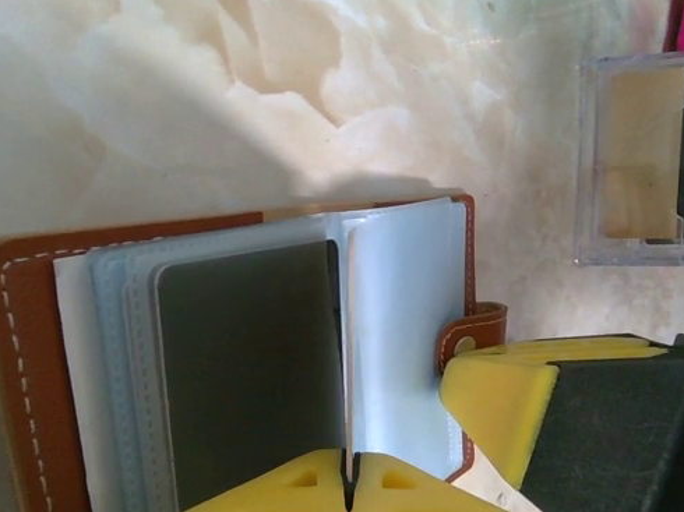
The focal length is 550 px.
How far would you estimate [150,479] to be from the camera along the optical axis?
9.4 cm

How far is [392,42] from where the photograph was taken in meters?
0.163

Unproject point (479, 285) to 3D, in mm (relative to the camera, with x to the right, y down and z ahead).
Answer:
(53, 11, 211)

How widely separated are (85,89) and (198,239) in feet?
0.107

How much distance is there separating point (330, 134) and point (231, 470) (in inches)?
3.37

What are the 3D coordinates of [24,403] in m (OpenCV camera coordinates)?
(-0.048, 0.022, 0.081)

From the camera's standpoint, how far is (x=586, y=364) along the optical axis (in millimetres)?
140

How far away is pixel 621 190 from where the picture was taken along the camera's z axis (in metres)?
0.291

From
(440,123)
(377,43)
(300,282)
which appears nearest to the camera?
(300,282)

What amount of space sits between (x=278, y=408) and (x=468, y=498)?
0.054 m

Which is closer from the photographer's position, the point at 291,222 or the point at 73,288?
the point at 73,288

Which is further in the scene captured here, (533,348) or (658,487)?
(533,348)

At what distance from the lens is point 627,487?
0.135m

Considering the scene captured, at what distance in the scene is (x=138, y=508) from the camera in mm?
94

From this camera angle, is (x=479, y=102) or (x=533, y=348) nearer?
(x=533, y=348)

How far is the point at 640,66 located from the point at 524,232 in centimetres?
11.6

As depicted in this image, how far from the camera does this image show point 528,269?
245 mm

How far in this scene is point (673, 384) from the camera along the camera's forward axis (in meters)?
0.133

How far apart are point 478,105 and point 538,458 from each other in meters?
0.123

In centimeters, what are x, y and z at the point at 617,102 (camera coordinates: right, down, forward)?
(14.3, -7.9, 28.5)

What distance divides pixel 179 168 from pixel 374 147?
2.52 inches

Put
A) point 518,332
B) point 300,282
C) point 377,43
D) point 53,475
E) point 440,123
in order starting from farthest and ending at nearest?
1. point 518,332
2. point 440,123
3. point 377,43
4. point 300,282
5. point 53,475

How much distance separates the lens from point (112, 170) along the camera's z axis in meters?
0.102
